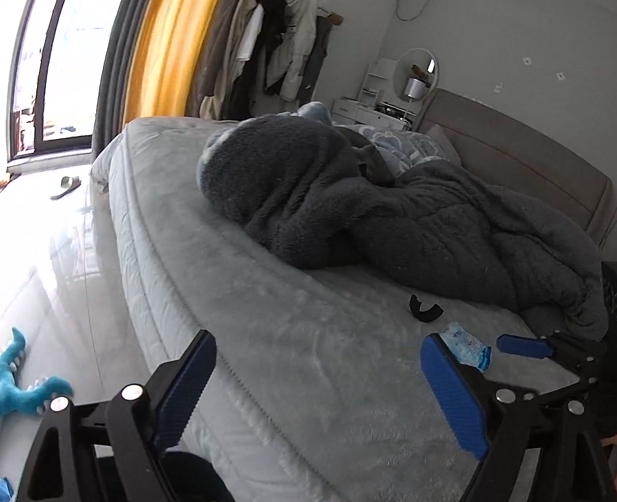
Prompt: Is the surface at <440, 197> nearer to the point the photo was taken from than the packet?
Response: No.

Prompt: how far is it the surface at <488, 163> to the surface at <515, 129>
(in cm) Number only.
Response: 37.8

